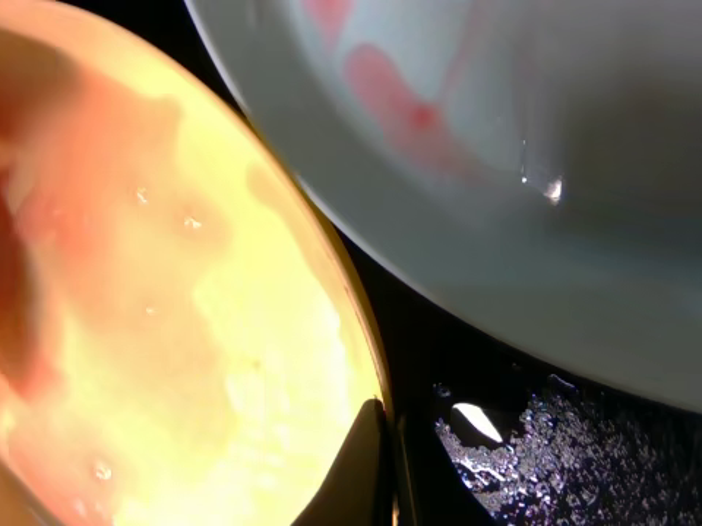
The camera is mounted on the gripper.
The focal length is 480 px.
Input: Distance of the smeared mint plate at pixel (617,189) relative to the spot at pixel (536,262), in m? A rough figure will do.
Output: ~0.02 metres
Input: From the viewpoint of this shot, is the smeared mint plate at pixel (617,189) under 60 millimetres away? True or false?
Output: False
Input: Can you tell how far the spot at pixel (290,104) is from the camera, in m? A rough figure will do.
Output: Estimated at 0.09 metres.
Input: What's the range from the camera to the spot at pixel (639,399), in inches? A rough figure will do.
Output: The spot at pixel (639,399) sits about 3 inches away.
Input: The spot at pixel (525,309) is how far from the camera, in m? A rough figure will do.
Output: I'd estimate 0.08 metres.
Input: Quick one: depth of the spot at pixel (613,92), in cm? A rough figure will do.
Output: It's roughly 8 centimetres from the lens.
